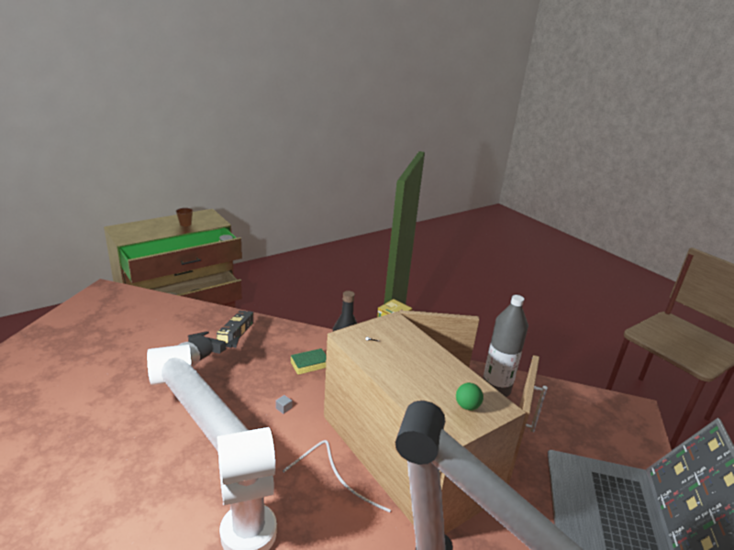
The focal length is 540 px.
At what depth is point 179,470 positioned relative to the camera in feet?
4.096

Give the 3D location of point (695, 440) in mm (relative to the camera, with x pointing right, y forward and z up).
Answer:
(764, 1253, -386)

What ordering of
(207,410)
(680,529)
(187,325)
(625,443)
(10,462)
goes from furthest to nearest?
(187,325) → (625,443) → (10,462) → (680,529) → (207,410)

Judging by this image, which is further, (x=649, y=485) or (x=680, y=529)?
(x=649, y=485)

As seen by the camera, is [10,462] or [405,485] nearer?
[405,485]

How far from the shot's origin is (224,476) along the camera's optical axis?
0.938 metres

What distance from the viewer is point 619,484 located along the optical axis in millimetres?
1292

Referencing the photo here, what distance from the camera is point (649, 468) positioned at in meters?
1.332

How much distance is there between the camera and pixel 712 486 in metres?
1.142

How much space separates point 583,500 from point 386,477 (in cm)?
46.0

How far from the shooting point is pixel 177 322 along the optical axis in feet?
5.803

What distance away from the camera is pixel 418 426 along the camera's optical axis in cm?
79.0

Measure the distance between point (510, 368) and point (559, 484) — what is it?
332mm

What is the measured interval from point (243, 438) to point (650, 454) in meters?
1.069

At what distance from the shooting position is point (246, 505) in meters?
1.026

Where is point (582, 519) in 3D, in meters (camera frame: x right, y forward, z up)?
(0.479, 1.198, -0.545)

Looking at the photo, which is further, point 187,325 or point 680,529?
point 187,325

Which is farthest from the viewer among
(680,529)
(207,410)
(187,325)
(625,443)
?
(187,325)

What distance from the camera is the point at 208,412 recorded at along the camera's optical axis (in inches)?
42.04

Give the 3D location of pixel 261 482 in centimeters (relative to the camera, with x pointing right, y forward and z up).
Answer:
(-19.6, 100.2, -38.7)

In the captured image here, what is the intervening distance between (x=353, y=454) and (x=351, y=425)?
3.13 inches

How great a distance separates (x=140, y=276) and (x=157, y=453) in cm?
153.2

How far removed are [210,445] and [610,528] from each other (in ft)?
3.083
